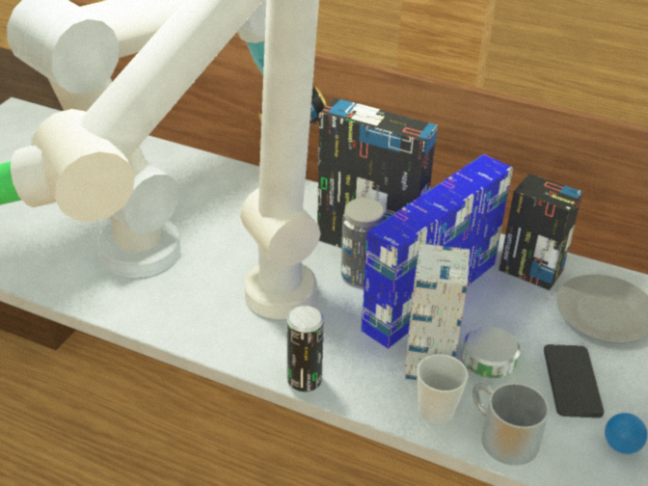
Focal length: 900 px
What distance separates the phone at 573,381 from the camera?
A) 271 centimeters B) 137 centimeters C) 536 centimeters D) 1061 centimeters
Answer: B
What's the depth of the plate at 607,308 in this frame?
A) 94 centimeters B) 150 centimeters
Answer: B
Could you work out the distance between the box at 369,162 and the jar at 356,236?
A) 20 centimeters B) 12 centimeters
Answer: B
